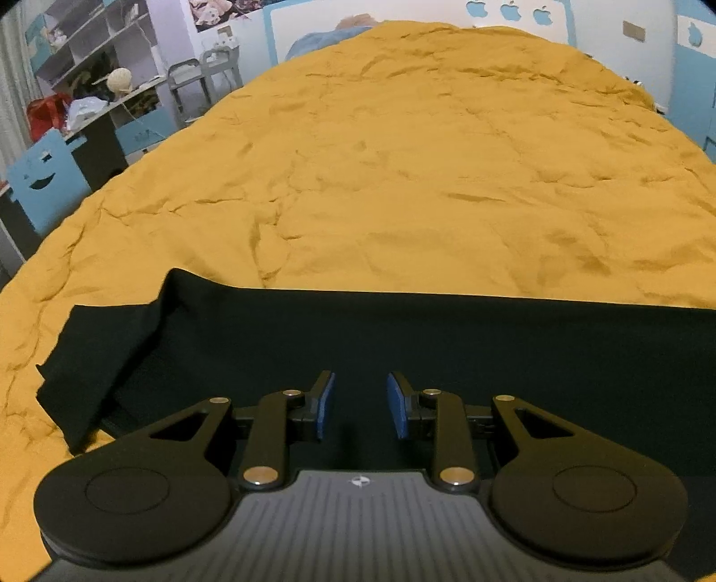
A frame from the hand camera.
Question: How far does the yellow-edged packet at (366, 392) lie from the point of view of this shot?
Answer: I don't see any yellow-edged packet in this image.

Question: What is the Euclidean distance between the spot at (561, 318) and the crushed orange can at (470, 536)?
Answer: I can't tell, because I don't see any crushed orange can.

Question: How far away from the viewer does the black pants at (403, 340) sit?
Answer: 221 mm

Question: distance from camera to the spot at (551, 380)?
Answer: 181 mm

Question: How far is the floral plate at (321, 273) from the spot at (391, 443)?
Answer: I can't tell, because I don't see any floral plate.

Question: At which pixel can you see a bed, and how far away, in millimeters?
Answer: (403, 157), 434 mm

